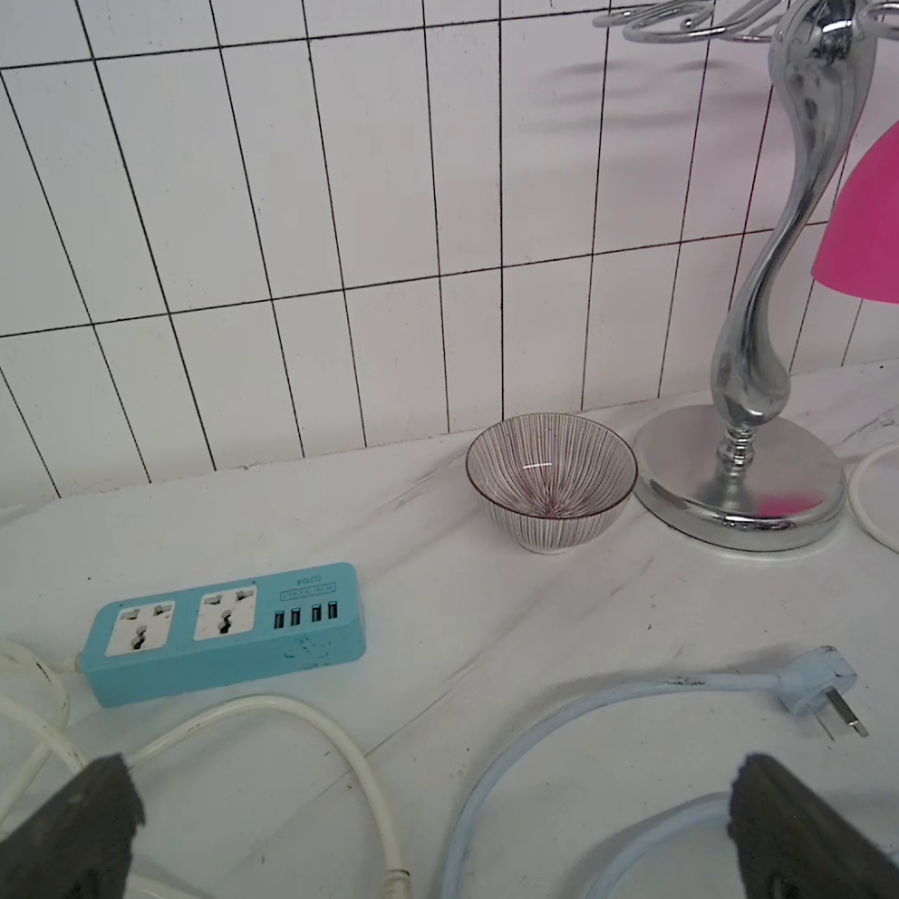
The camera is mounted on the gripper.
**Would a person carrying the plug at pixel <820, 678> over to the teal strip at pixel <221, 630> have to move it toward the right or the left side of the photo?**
left

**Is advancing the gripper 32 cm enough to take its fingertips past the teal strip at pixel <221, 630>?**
yes

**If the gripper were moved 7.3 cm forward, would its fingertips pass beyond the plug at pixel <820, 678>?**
no

